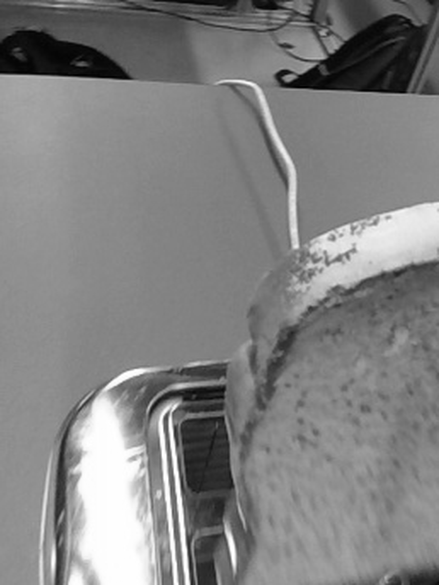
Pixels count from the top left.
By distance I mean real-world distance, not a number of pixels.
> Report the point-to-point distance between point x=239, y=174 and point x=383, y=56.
It's about 1100 mm.
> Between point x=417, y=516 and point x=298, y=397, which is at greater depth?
Point x=417, y=516 is farther.
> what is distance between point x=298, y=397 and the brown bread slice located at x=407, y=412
Around 32 mm.
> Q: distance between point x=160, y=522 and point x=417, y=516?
My estimate is 120 mm.
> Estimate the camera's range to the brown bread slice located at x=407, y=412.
176 mm, roughly.
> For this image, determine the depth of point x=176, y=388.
It's roughly 322 mm from the lens.
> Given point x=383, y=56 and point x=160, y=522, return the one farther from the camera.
I'd go with point x=383, y=56.
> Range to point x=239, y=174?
694 mm.
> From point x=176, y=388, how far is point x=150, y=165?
Close to 403 mm.
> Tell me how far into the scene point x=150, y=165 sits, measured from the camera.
Approximately 682 mm.
